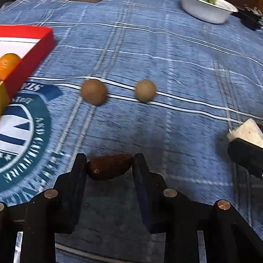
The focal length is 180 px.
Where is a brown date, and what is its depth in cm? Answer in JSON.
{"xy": [109, 165], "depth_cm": 11.0}
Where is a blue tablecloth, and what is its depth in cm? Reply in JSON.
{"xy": [178, 52], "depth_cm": 22.7}
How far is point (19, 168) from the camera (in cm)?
12.9
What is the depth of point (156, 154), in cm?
13.7
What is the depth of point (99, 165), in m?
0.110
